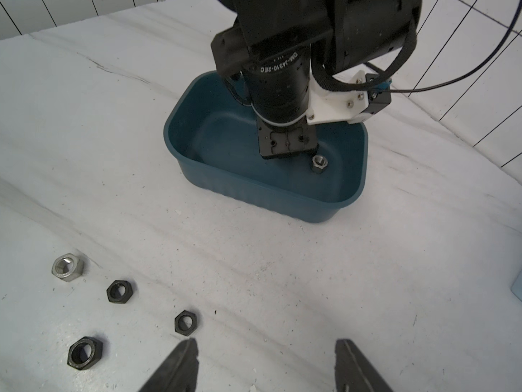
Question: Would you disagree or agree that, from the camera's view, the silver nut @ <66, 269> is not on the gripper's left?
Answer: disagree

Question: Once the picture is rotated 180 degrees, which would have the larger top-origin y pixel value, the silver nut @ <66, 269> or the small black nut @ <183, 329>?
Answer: the silver nut

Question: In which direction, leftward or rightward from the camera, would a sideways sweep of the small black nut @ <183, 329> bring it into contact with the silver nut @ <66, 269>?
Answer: leftward

